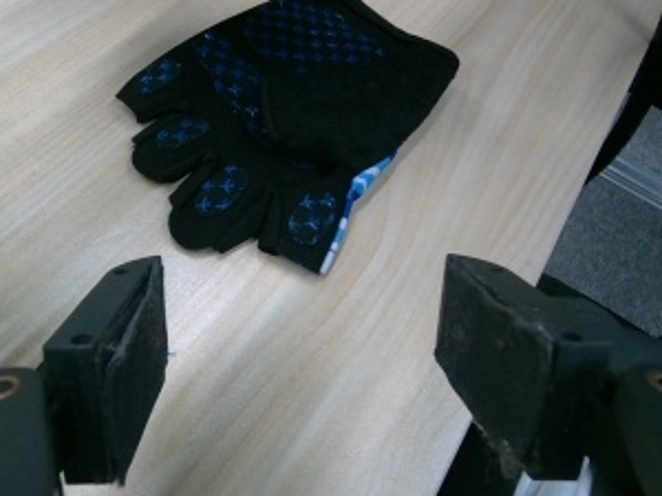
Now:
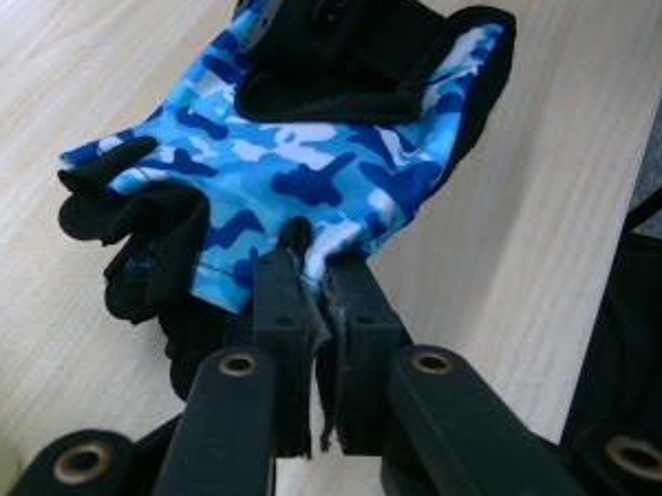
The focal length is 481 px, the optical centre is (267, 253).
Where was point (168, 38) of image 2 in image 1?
out of view
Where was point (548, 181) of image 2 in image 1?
[517, 169]
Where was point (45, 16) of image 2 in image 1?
out of view
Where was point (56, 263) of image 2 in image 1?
[44, 116]
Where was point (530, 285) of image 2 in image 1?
[491, 247]
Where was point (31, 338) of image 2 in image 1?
[5, 182]
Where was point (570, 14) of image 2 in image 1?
[555, 44]
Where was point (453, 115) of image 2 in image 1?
moved
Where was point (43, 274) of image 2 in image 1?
[27, 123]
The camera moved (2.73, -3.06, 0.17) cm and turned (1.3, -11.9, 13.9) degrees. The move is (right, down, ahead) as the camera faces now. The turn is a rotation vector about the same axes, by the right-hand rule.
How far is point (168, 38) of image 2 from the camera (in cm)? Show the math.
In image 1: out of view, so can't triangulate
Estimated depth ≈ 22.5 cm
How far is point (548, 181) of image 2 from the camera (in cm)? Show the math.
In image 1: (517, 169)
Lens distortion: small
Corrected for the turn = (517, 169) rotated by (-1.3, 11.9, -13.9) degrees = (626, 91)
Disparity in y = 91 - 181 = -90 px
Pixels from centre = 91 - 253 = -162 px
Depth = (focal length * move down - pixels from centre * move ahead) / disparity = (481 * (-3.06) - (-162) * 0.17) / (-90) = (-1471.86 - (-27.54)) / (-90) = -1444.32 / (-90) = 16.0 cm
